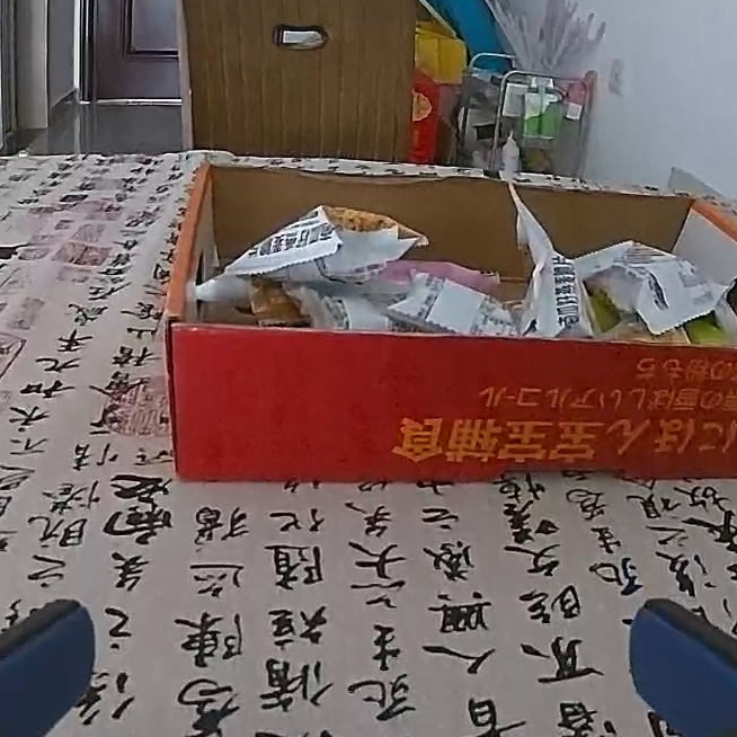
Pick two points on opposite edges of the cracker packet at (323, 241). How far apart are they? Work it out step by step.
True size ≈ 3.3 cm
Opposite edges: (322, 206), (325, 281)
Size in the image = sqrt((325 - 322)^2 + (281 - 206)^2) = 75 px
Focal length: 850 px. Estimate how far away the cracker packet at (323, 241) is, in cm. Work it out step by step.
Depth = focal length * true size / size in the image = 850 * 3.3 / 75 = 37.4 cm
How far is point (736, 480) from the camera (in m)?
0.36
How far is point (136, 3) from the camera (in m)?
4.28
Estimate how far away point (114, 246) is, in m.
0.55
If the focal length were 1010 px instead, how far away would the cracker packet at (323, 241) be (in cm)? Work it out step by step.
Depth = focal length * true size / size in the image = 1010 * 3.3 / 75 = 44.4 cm
